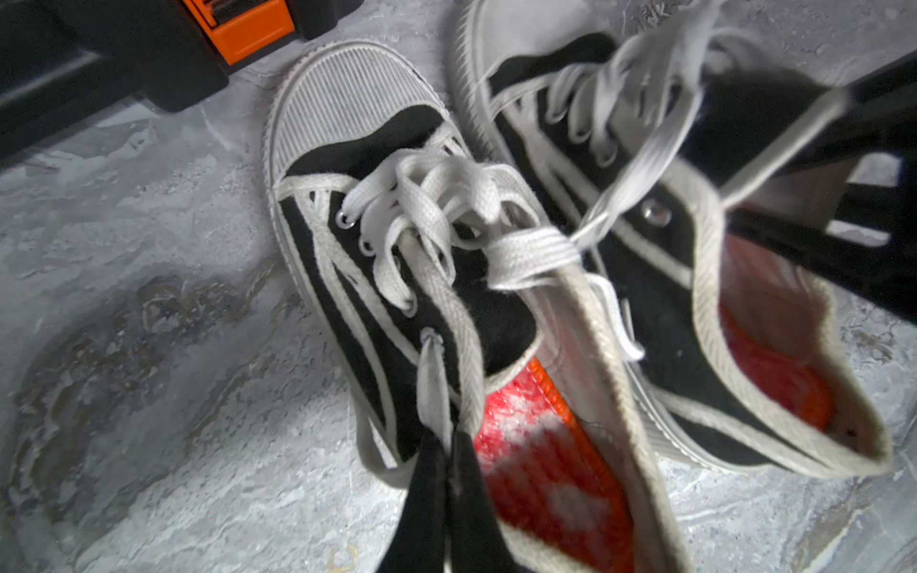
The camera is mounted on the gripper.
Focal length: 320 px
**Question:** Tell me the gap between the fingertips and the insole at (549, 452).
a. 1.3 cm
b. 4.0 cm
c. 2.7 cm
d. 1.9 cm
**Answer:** b

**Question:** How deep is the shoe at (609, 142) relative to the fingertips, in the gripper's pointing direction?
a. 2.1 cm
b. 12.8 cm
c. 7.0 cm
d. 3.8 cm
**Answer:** c

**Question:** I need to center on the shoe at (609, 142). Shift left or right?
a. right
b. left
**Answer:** a

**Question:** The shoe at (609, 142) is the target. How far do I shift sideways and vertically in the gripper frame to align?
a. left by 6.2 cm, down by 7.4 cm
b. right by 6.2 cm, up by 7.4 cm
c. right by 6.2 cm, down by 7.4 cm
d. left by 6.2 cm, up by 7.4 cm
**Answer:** b

